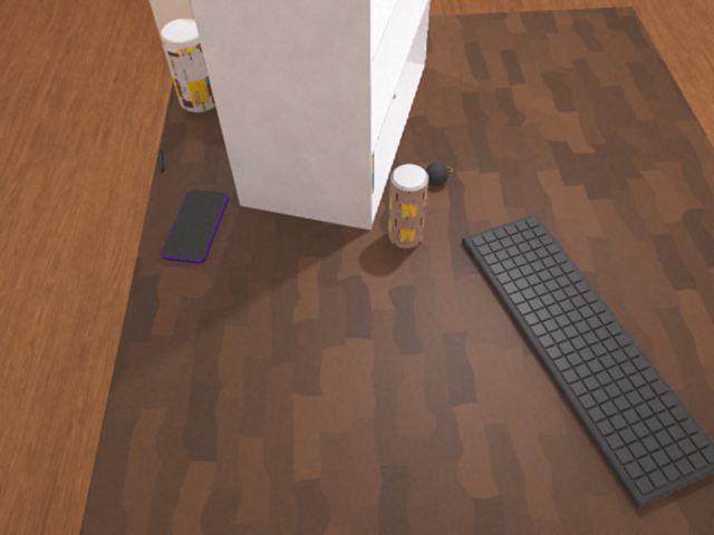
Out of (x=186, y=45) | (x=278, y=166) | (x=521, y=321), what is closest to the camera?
(x=521, y=321)

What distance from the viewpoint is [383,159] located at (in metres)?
1.081

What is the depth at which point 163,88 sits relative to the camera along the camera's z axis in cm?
273.4

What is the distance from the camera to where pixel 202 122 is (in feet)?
3.807

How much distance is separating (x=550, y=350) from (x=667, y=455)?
183 millimetres

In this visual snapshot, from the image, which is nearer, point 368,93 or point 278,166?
point 368,93

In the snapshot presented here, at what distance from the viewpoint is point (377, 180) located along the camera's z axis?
105.2 cm

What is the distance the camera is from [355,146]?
862mm

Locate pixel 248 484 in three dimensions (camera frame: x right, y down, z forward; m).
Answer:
(-0.131, 0.261, 0.756)

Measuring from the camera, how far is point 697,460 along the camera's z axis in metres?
0.745

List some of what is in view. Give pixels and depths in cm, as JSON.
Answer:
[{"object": "keyboard", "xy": [594, 361], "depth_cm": 82.7}, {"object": "phone", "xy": [195, 226], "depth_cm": 99.5}, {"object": "jar", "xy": [187, 65], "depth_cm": 108.8}, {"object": "can", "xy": [407, 205], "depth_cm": 88.8}]

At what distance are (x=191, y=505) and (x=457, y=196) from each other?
24.10 inches

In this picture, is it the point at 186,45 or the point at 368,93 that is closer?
the point at 368,93

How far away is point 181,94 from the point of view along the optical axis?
1.145 meters

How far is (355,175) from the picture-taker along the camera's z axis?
0.907 meters

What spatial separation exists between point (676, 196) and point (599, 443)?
47.7 centimetres

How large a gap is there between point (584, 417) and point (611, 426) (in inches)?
1.33

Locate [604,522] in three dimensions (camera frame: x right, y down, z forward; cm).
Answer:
(28.4, 29.3, 72.2)
